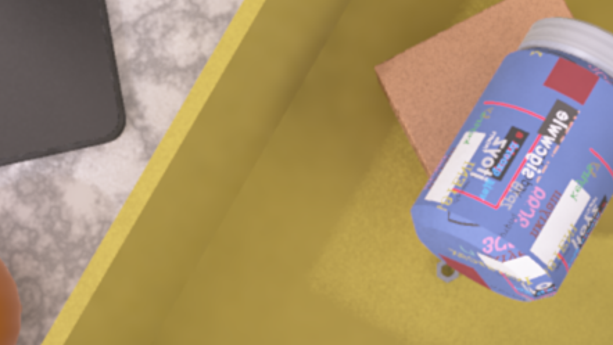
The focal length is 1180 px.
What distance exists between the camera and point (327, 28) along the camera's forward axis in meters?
0.543

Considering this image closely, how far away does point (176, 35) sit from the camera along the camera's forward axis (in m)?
0.566

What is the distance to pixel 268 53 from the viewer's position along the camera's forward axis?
475 mm

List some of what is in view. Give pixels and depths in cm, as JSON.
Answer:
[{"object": "jar", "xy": [538, 158], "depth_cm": 43.2}]

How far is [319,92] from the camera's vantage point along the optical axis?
54.9 cm

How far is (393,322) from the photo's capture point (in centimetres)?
52.8

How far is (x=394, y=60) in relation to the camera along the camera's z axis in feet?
1.695

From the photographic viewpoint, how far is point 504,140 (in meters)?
0.438

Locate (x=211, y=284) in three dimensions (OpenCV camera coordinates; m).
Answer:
(-0.043, 0.051, 0.541)

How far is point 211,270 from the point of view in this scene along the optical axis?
1.778ft
